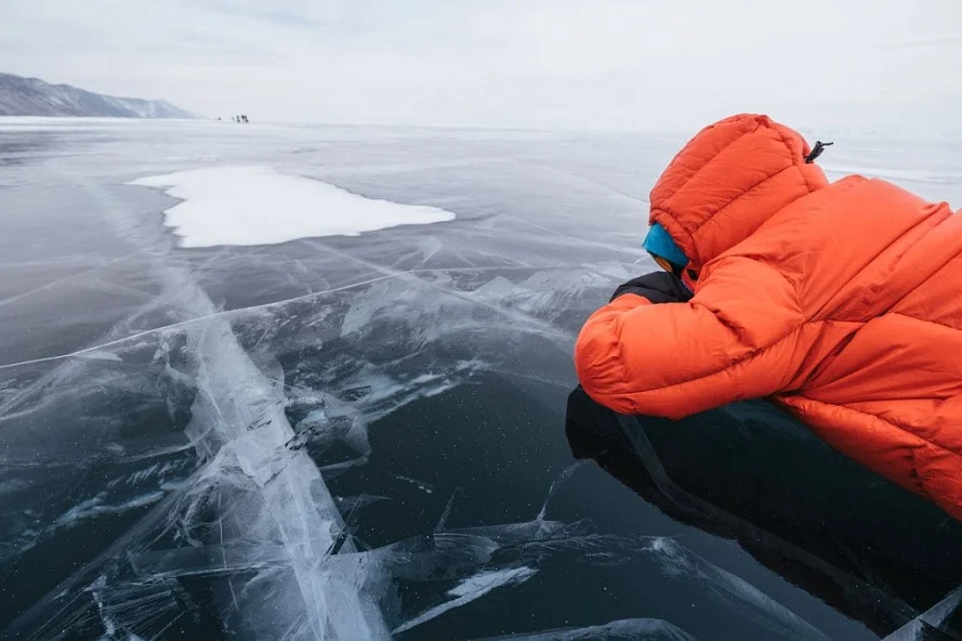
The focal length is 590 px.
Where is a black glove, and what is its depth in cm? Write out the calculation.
Pixel: (656, 288)
Edges: (619, 286), (690, 292)
Size in pixels = sqrt((690 - 619)^2 + (292 - 286)^2) = 71 px
Real size ≈ 14.8 cm
Depth = focal length * real size / size in pixels = 590 * 14.8 / 71 = 123.0 cm
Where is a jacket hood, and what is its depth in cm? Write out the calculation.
Pixel: (732, 185)
Edges: (667, 229), (801, 135)
Size in pixels = sqrt((801 - 667)^2 + (229 - 135)^2) = 164 px
Real size ≈ 29.3 cm
Depth = focal length * real size / size in pixels = 590 * 29.3 / 164 = 105.4 cm
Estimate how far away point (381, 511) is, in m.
1.01
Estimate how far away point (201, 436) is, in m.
1.17
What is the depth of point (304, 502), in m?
1.03
